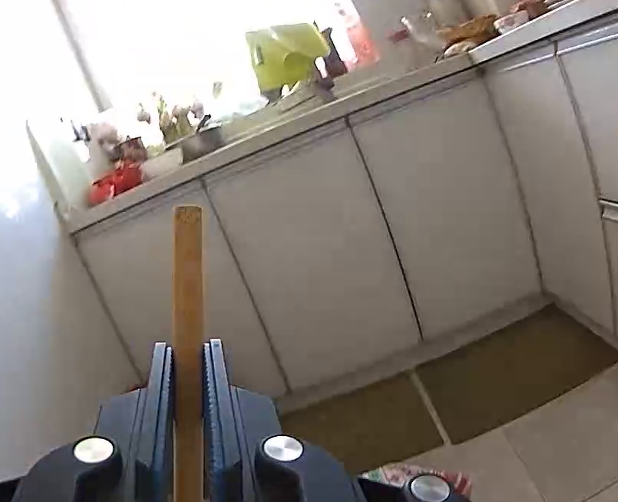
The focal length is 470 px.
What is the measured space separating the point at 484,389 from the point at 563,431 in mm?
278

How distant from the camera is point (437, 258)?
1233 mm

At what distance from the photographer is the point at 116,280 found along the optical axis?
118.3 cm

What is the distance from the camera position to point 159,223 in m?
1.159

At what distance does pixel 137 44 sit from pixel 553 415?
1.848m

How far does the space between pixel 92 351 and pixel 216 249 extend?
1.335 feet

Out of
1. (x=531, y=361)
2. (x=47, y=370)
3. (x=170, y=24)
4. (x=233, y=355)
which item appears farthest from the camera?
(x=170, y=24)

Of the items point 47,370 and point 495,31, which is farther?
point 495,31

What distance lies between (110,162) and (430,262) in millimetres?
1130

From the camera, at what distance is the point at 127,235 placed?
1.159 meters

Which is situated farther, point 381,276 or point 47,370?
point 381,276

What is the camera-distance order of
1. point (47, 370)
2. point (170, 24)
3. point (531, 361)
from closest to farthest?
1. point (47, 370)
2. point (531, 361)
3. point (170, 24)

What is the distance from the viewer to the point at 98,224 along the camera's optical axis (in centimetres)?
114.8

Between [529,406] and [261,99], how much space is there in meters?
1.341

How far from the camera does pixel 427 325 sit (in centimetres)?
127.7

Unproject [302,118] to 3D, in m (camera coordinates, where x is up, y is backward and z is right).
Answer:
(0.322, -1.134, -0.007)

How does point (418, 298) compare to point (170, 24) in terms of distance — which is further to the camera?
point (170, 24)

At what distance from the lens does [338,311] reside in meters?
1.242

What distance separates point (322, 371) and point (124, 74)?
1.340m

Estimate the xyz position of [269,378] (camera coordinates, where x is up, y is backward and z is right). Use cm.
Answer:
(-35.1, -127.3, -10.1)

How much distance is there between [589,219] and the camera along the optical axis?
3.161ft

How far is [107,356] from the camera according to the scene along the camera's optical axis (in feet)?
3.718

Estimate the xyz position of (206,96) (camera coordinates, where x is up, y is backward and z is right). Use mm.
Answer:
(590, -1707, -374)
